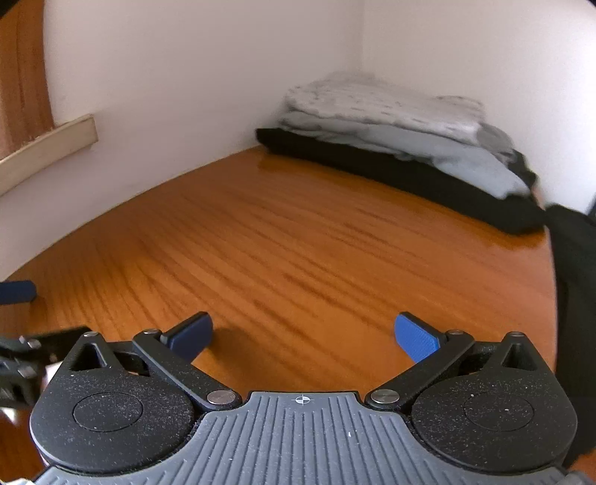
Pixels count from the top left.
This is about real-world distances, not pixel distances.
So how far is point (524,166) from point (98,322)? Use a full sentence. The distance separating point (524,166) and point (98,322) is roughly 62.6 centimetres.
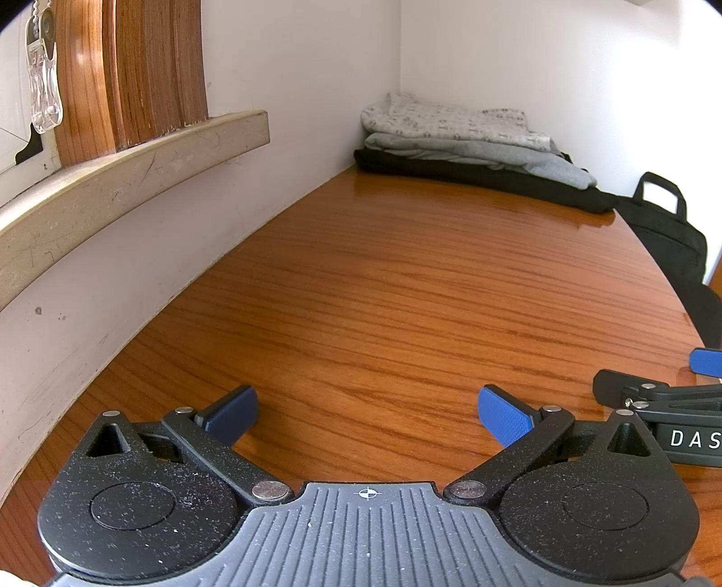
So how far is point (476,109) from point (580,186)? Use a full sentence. The distance separating point (476,109) and point (580,186) is roughly 34.7 centimetres.
